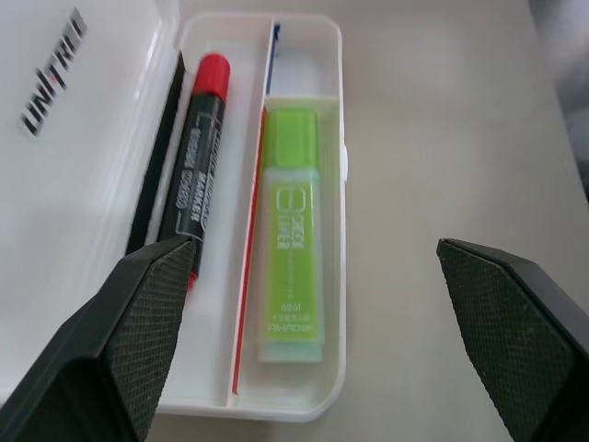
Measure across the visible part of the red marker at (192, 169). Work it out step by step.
Real size ≈ 1.7 cm
Edge pixels: (174, 166), (214, 173)
Apparent size = √((214 − 174)² + (173 − 166)²) = 41 px
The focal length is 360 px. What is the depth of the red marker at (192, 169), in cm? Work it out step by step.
Distance = focal length × real size ÷ apparent size = 360 × 1.7 ÷ 41 = 14.9 cm
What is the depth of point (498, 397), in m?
0.07
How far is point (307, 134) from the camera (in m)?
0.17
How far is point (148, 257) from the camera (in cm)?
7.7
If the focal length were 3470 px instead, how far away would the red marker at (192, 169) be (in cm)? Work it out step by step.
Distance = focal length × real size ÷ apparent size = 3470 × 1.7 ÷ 41 = 143.9 cm
